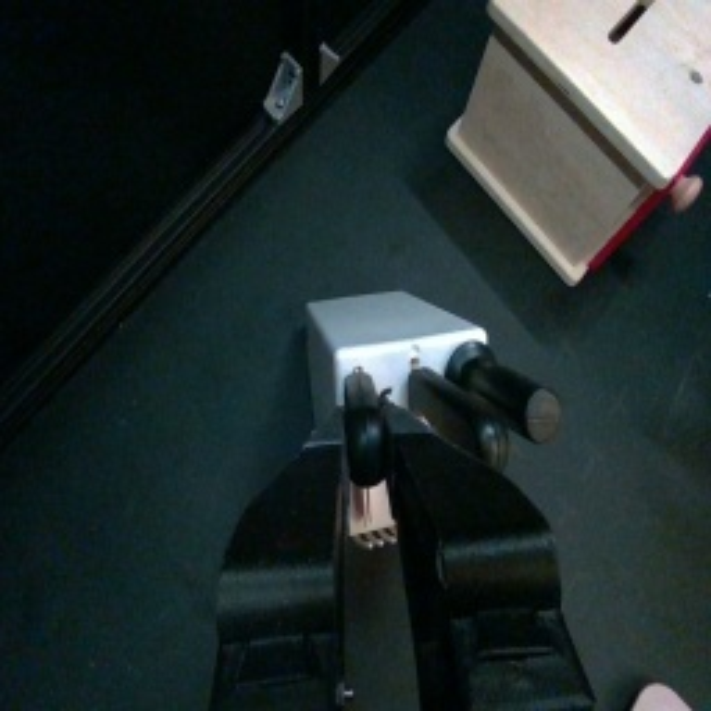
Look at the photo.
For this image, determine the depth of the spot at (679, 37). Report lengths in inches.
12.0
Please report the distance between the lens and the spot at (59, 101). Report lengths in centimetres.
23.0
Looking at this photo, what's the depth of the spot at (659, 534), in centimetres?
31.7
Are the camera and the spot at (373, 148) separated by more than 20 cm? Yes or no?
yes
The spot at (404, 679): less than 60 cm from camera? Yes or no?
yes
